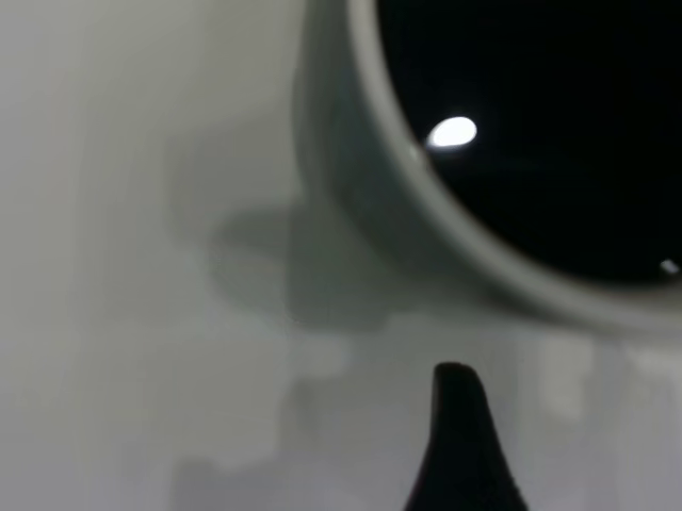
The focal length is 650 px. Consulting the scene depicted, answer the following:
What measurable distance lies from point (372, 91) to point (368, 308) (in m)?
0.06

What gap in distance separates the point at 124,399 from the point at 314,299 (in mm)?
60

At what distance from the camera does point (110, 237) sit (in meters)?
0.18

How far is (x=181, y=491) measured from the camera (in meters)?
0.18

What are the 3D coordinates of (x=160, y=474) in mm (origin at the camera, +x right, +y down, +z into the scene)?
(-52, 59, 184)

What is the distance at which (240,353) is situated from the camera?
7.13 inches

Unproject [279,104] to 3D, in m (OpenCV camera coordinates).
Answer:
(-0.018, -0.043, 0.176)

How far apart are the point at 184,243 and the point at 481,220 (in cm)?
8.1

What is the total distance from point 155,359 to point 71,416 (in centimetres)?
2.8

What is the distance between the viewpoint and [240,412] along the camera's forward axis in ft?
0.60

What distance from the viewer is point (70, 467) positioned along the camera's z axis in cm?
18.4

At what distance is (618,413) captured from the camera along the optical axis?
18.1 centimetres

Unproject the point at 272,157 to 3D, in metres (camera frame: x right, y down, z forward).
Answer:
(-0.021, -0.029, 0.177)

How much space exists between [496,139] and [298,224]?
0.06m

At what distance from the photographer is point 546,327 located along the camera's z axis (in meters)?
0.18

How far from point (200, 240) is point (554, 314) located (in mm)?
99

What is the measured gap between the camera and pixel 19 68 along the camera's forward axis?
0.18 metres

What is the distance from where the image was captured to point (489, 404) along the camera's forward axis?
0.597 feet
